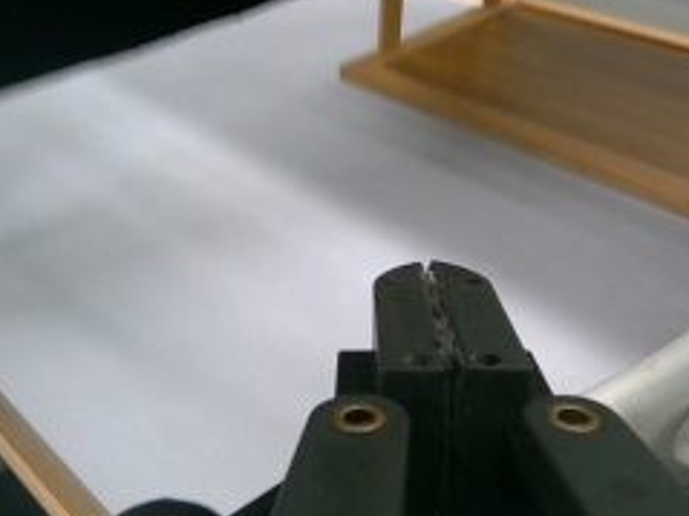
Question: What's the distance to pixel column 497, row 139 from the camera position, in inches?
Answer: about 15.0 inches

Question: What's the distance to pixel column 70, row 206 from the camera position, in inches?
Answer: about 13.4 inches

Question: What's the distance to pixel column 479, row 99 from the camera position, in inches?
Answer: about 16.2 inches

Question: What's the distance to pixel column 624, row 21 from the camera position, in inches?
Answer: about 20.2 inches

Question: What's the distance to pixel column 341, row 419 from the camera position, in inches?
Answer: about 2.8 inches

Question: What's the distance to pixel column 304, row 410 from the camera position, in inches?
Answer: about 9.3 inches

